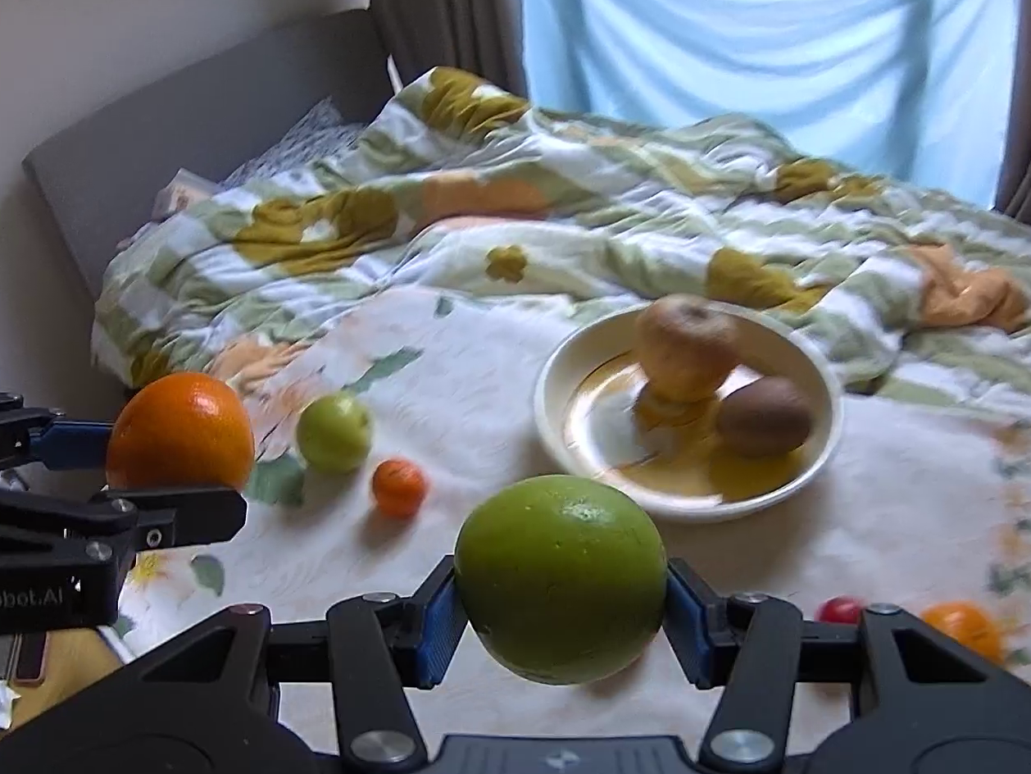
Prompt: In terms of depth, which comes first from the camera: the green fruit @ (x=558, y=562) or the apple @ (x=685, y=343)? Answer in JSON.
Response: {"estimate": "green fruit"}

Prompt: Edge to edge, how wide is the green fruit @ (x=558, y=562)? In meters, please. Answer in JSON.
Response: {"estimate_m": 0.042}

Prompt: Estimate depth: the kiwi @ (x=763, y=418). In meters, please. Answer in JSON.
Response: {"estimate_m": 0.340}

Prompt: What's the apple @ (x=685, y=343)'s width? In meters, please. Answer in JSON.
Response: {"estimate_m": 0.065}

